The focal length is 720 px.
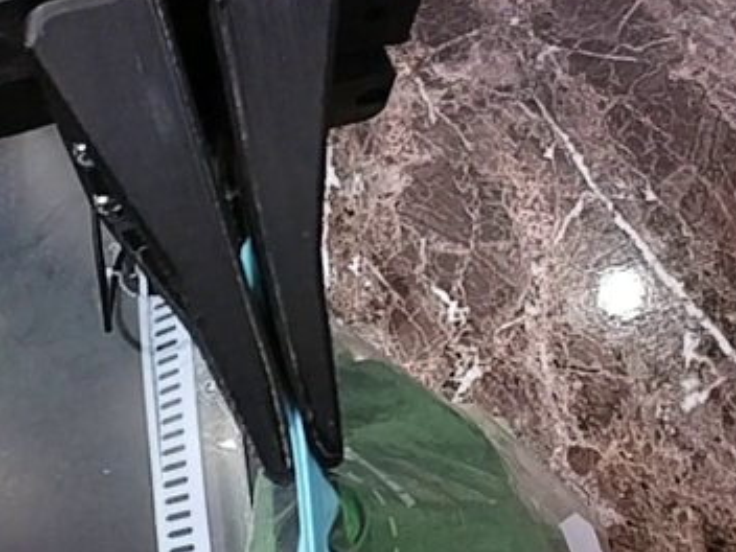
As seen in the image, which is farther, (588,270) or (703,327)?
(588,270)

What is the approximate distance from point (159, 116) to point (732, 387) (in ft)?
1.103

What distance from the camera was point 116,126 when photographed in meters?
0.094

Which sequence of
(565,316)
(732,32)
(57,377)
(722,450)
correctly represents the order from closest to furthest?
1. (722,450)
2. (565,316)
3. (732,32)
4. (57,377)

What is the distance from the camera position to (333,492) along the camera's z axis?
0.347 ft

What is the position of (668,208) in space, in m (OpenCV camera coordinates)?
(0.176, -0.038, 0.394)

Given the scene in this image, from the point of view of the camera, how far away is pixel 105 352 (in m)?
0.493

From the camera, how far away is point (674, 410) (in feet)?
1.131

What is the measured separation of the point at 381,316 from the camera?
431 mm

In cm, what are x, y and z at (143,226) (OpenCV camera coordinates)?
(-3.2, -0.7, 9.8)

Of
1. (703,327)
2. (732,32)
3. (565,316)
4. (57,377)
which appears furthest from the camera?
(57,377)

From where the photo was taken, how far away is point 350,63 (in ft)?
0.496

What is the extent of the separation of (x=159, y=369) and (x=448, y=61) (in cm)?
29.8

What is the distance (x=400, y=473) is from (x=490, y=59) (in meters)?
0.408

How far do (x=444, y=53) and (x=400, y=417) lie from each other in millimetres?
407

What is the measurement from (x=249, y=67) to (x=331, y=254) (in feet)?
1.197

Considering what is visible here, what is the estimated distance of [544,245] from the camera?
1.354ft

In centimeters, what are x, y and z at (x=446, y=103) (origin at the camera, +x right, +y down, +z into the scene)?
(5.5, -11.9, 48.7)

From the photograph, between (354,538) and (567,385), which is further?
(567,385)

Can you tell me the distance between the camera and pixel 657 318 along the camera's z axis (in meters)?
0.369

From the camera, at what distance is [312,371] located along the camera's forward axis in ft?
0.338

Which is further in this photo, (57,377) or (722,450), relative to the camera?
(57,377)

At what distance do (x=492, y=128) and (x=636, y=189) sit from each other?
10.7 cm
